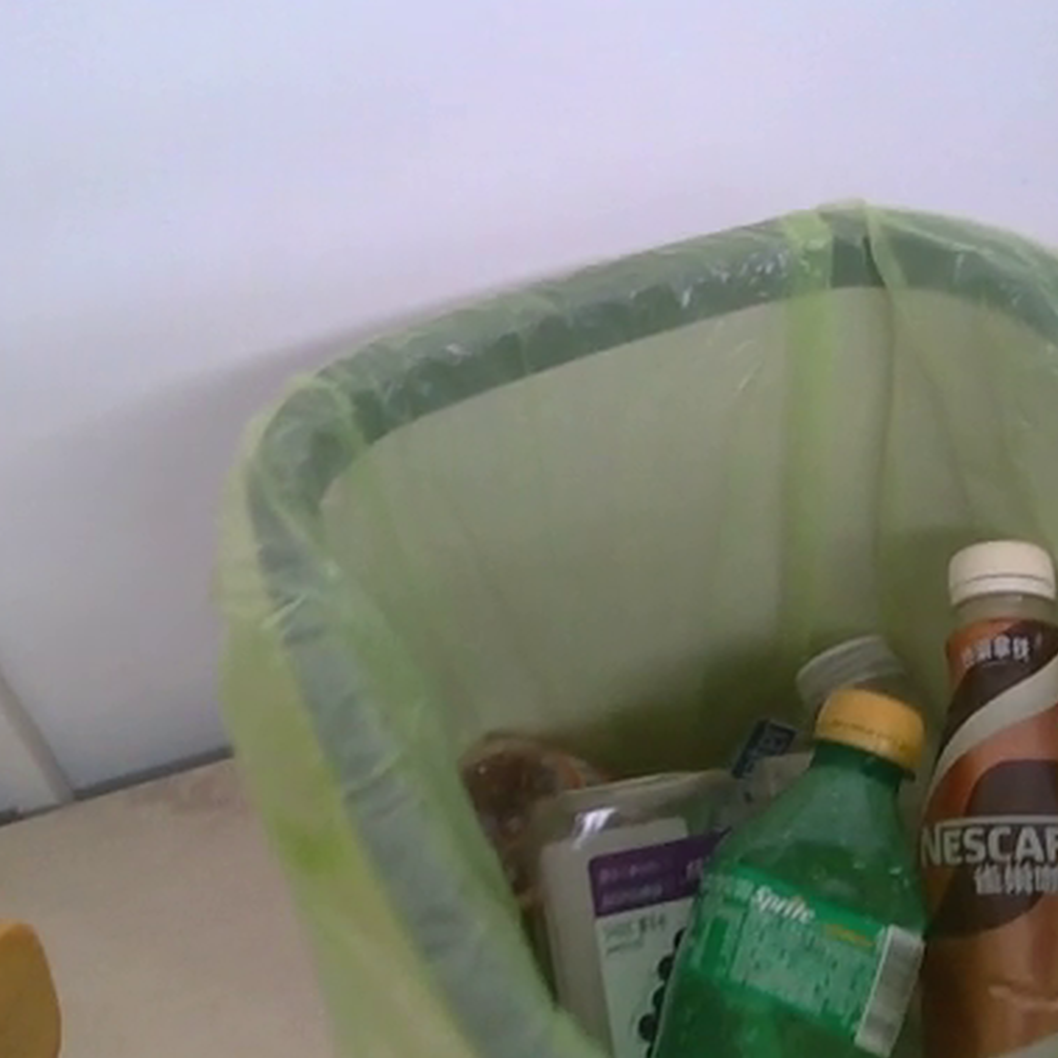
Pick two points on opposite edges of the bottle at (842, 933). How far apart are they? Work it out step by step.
Real size ~ 5.9 cm
Endpoints: (702, 889), (920, 958)
Size in the image = sqrt((920 - 702)**2 + (958 - 889)**2) = 229 px
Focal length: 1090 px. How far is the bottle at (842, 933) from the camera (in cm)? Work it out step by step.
Distance from the camera = focal length * real size / size in the image = 1090 * 5.9 / 229 = 28.1 cm
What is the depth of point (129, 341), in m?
0.440
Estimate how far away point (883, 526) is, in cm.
39.9
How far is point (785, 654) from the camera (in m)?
0.448
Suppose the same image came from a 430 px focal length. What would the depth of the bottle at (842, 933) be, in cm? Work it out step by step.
Distance from the camera = focal length * real size / size in the image = 430 * 5.9 / 229 = 11.1 cm
